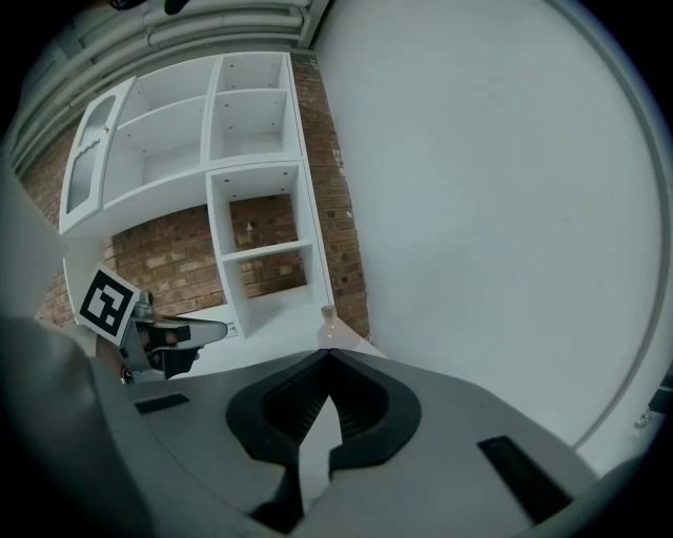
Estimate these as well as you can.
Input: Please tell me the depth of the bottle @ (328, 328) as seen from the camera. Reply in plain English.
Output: Measured from the camera, the bottle @ (328, 328) is 31.4 centimeters away.
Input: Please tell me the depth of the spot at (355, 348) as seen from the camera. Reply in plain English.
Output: Measured from the camera, the spot at (355, 348) is 32.7 centimeters away.
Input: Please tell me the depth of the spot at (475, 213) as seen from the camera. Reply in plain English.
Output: Measured from the camera, the spot at (475, 213) is 29.7 centimeters away.
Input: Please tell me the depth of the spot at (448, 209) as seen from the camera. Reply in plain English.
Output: Measured from the camera, the spot at (448, 209) is 36.2 centimeters away.
